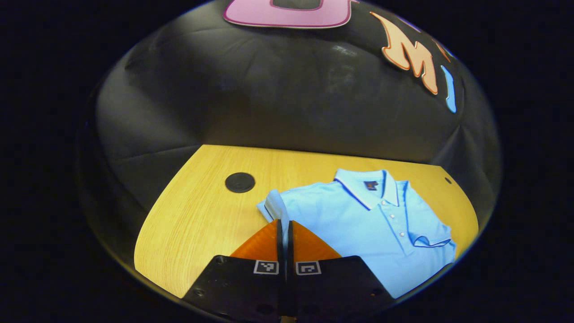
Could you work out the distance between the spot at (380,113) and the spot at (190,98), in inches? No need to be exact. 17 inches
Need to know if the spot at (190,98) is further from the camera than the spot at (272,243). yes
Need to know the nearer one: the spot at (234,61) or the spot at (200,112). the spot at (234,61)
